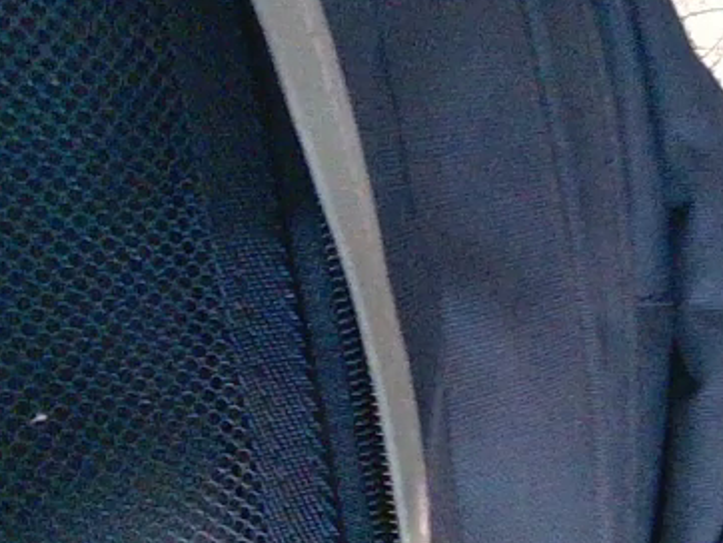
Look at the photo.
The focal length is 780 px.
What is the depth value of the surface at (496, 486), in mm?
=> 126 mm.
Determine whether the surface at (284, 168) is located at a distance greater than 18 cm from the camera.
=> No.
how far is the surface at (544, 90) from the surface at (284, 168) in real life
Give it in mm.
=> 48 mm.
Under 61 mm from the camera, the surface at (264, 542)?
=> No.
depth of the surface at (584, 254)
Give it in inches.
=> 5 in.
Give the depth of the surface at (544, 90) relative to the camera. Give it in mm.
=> 131 mm.
